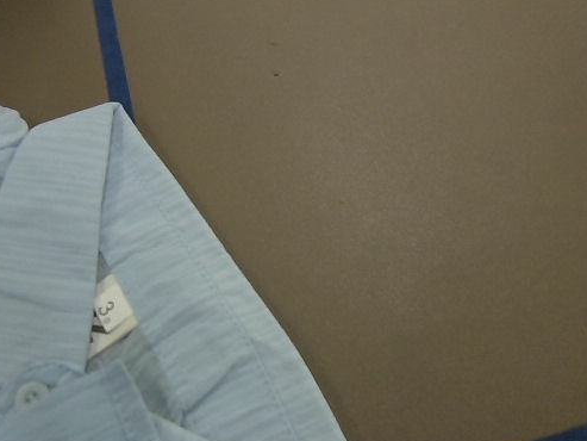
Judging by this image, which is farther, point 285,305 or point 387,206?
point 387,206

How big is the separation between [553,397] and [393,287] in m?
0.06

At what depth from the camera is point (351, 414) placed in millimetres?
179

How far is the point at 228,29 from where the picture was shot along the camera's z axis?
283mm

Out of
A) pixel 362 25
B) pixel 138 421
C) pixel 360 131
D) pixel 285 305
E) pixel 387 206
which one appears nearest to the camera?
pixel 138 421

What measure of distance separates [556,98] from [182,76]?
6.71 inches

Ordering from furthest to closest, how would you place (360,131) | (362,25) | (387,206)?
(362,25) > (360,131) > (387,206)

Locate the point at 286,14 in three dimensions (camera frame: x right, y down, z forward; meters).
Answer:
(-0.004, -0.105, 0.286)

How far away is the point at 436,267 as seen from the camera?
0.676 ft

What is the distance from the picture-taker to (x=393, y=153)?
0.23 m

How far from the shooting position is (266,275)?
0.21 meters

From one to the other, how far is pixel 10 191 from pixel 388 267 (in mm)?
159

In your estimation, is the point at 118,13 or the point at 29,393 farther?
the point at 118,13

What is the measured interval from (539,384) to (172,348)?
0.404 ft

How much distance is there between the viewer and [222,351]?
0.19 m

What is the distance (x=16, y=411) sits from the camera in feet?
0.59

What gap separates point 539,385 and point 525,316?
0.02 metres

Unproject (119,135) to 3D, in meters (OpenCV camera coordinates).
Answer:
(-0.077, -0.037, 0.241)

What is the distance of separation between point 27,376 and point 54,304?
2.7 centimetres

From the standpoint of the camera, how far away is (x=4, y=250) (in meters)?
0.21

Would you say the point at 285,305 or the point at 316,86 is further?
the point at 316,86

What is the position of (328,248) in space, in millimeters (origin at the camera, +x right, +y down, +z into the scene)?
(13, 11, 213)

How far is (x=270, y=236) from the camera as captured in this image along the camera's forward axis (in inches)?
8.53
